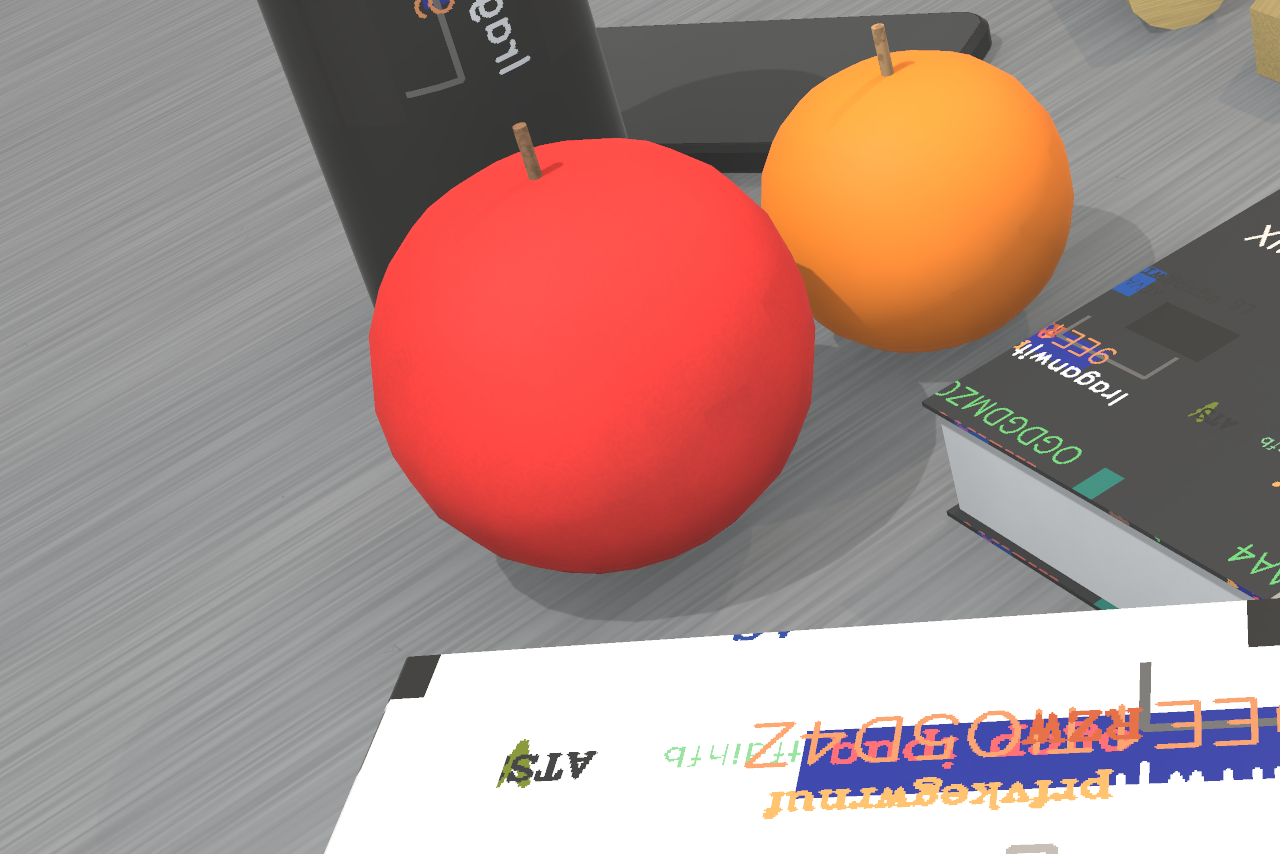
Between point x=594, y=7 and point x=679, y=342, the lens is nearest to point x=679, y=342.
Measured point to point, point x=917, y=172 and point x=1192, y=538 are 0.102 metres apart.
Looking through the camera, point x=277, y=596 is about 0.433 metres away.
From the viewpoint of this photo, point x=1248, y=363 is 0.369 metres away.
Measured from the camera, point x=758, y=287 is 0.376 metres away.
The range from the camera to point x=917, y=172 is 0.407 metres.
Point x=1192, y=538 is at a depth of 0.335 metres.
